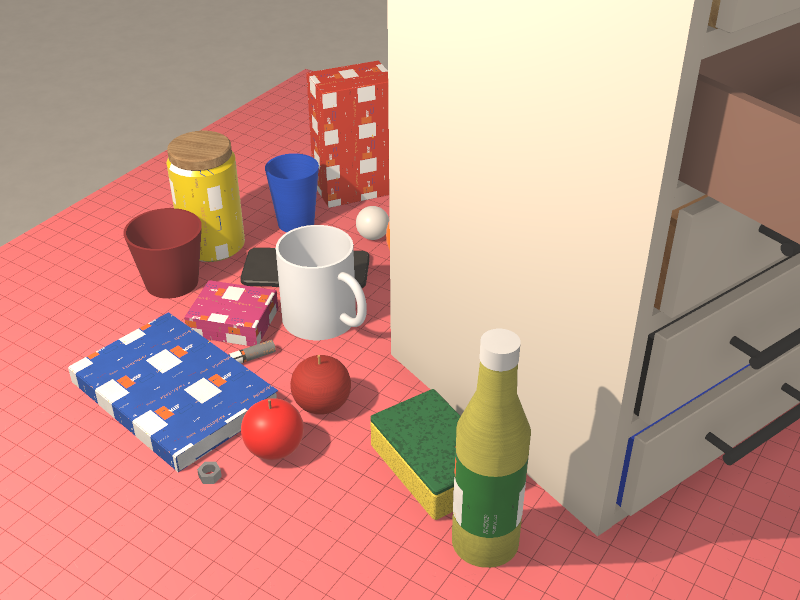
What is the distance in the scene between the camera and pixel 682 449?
0.887 meters

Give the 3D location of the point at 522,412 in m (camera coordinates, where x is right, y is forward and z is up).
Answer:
(0.097, 0.793, -0.089)

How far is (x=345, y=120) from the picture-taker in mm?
1268

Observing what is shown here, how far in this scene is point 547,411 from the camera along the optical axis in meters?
0.888

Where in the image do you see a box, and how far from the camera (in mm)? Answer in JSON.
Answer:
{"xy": [350, 131], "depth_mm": 1280}

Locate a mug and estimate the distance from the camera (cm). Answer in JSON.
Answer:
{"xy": [318, 289], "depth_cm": 107.4}

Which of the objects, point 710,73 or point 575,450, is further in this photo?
point 575,450

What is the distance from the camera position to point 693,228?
2.322ft

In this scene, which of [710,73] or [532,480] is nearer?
[710,73]

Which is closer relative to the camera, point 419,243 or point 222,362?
point 419,243

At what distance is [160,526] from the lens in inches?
35.73

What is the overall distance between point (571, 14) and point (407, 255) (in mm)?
356

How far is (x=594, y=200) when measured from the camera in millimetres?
736

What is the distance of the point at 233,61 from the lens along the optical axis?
367.3cm

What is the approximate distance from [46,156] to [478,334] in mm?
2522

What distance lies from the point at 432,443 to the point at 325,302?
230mm

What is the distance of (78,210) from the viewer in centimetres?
133.1

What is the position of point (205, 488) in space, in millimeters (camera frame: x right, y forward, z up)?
(-183, 943, -177)

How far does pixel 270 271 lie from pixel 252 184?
0.729 feet
